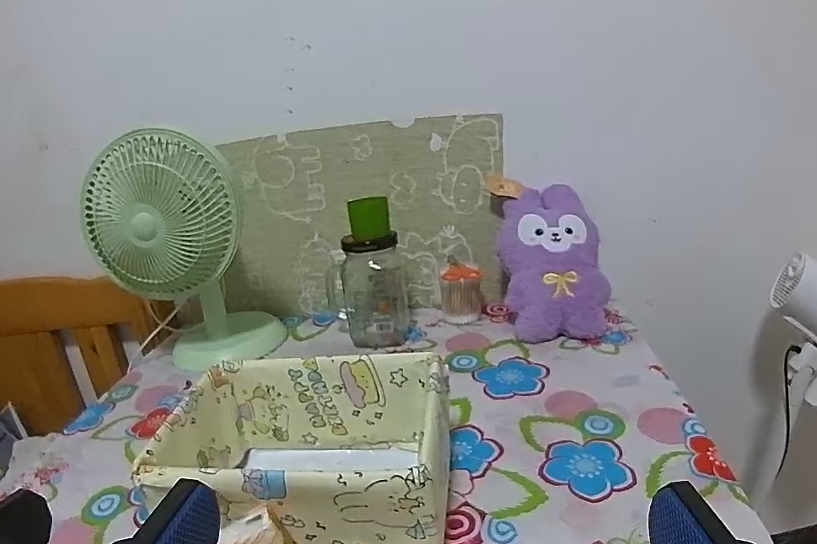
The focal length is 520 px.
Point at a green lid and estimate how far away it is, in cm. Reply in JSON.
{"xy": [368, 214], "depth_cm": 62.0}
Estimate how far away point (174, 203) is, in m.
0.524
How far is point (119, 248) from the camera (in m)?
0.546
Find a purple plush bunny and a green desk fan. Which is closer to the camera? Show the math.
Purple plush bunny: pixel (546, 241), depth ≈ 64.6 cm
Green desk fan: pixel (158, 199), depth ≈ 51.8 cm
Depths: 51.8 < 64.6
Closer to the camera: green desk fan
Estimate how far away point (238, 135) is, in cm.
70.7
